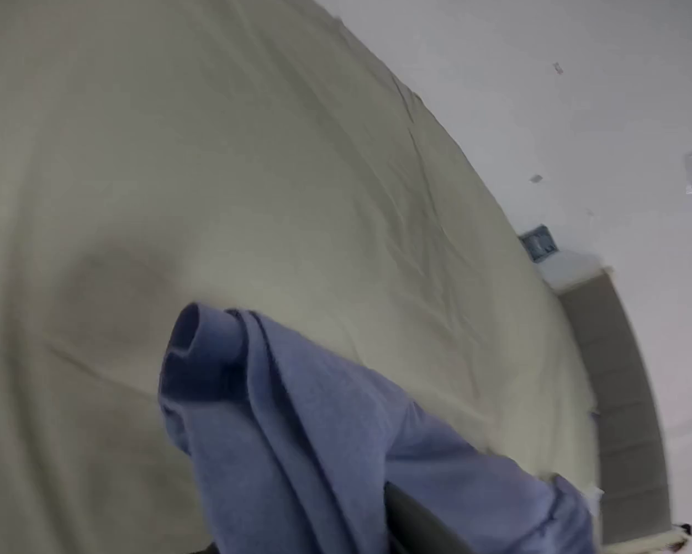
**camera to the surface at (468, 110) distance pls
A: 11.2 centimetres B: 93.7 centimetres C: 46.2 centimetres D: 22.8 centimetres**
B

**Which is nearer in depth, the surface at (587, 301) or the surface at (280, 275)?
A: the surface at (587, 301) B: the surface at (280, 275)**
B

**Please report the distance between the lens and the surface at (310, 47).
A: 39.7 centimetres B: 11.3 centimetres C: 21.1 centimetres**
A

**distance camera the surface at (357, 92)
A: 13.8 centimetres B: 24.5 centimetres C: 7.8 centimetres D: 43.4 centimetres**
D

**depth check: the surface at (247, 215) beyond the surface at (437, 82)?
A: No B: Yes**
A

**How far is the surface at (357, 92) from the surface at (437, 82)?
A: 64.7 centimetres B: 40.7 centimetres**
A

